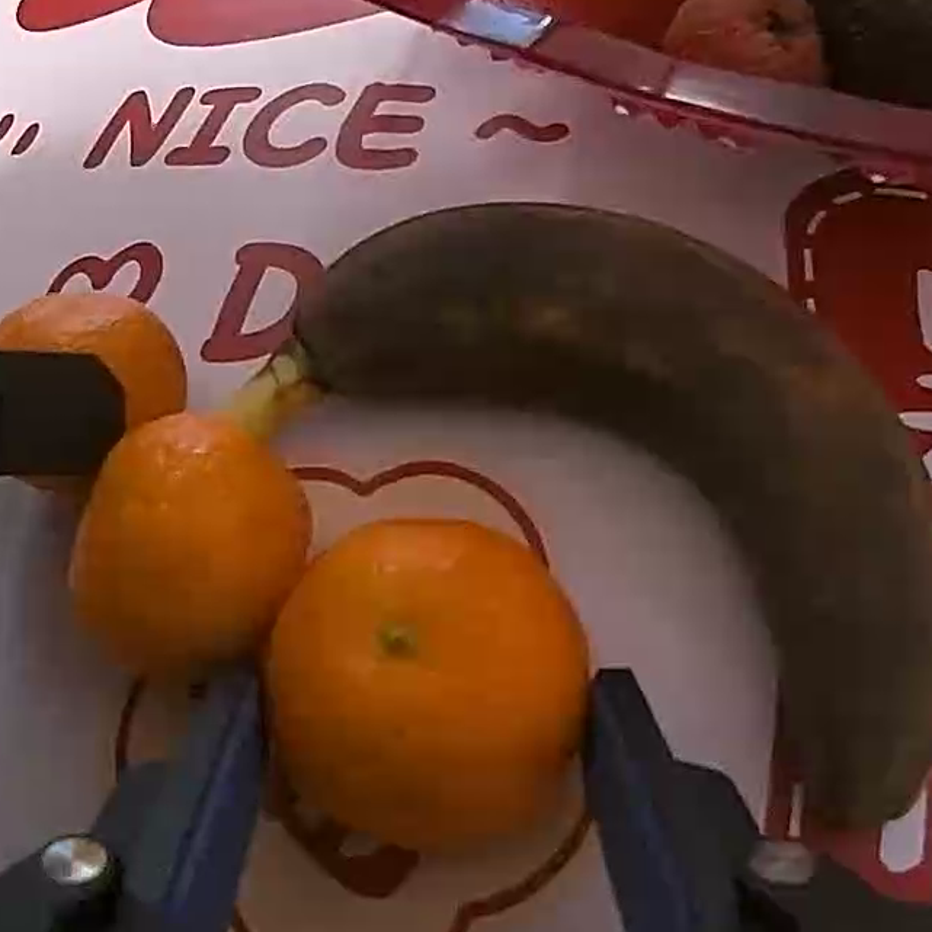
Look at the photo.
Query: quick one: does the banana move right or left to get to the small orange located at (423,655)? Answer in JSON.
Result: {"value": "left"}
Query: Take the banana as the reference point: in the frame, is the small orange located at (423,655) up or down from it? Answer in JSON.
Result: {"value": "down"}
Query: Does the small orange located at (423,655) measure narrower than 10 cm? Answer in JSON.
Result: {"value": true}
